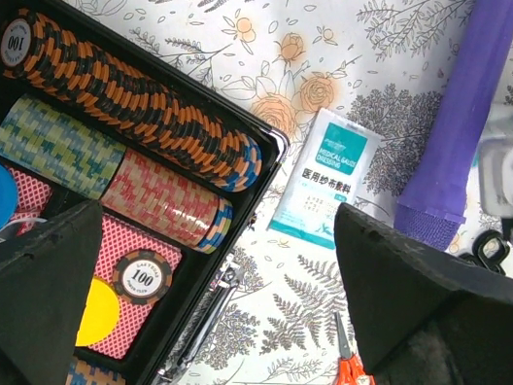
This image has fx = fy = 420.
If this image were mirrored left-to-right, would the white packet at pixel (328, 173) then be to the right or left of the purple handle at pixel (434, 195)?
Right.

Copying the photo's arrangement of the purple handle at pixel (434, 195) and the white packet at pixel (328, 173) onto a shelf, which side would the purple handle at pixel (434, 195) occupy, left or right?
Right.

